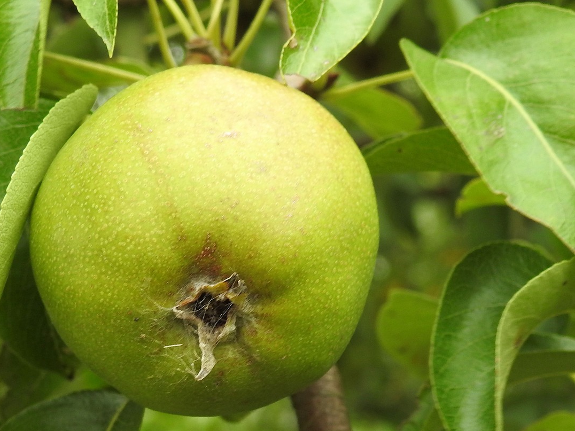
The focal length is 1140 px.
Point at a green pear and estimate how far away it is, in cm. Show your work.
Position in the image: (206, 240)
Endpoints: (132, 396), (279, 84)
Size in the image = sqrt((279 - 132)**2 + (396 - 84)**2) = 345 px
True size ~ 6.3 cm
Distance = focal length * true size / size in the image = 1140 * 6.3 / 345 = 20.8 cm
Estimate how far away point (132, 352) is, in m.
0.209
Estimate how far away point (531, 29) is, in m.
0.256
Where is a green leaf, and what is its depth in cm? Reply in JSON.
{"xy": [24, 202], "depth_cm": 21.6}
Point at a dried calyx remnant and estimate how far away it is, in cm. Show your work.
Position in the image: (212, 314)
Endpoints: (194, 377), (233, 273)
Size in the image = sqrt((233 - 194)**2 + (377 - 273)**2) = 111 px
True size ~ 2.0 cm
Distance = focal length * true size / size in the image = 1140 * 2.0 / 111 = 20.5 cm
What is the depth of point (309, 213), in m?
0.204
